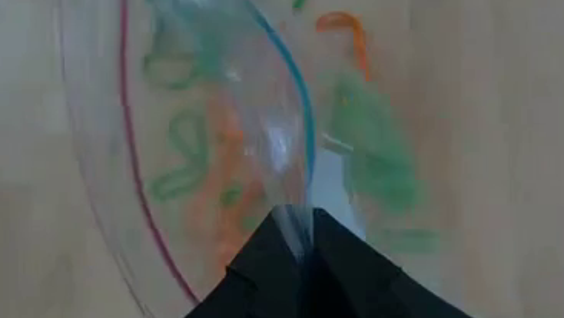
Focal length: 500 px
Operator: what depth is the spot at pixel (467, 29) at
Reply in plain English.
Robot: The estimated depth of the spot at pixel (467, 29) from the camera is 286 mm.
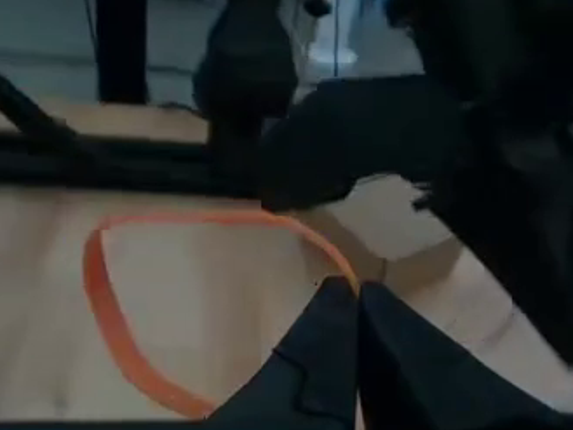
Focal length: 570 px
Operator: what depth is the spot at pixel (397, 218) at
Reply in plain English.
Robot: The estimated depth of the spot at pixel (397, 218) from the camera is 497 mm.
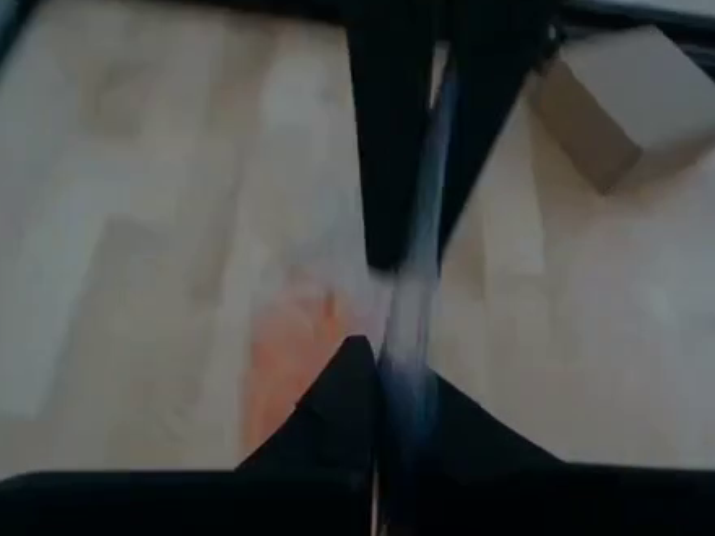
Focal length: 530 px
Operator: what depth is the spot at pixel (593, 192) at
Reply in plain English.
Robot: The estimated depth of the spot at pixel (593, 192) from the camera is 419 mm.
